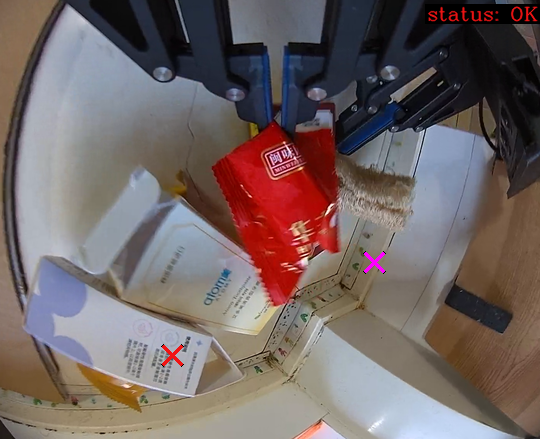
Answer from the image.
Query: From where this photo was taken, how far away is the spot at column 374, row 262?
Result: 0.279 m
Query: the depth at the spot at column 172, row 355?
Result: 0.084 m
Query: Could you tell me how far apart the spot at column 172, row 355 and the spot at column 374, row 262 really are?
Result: 0.262 m
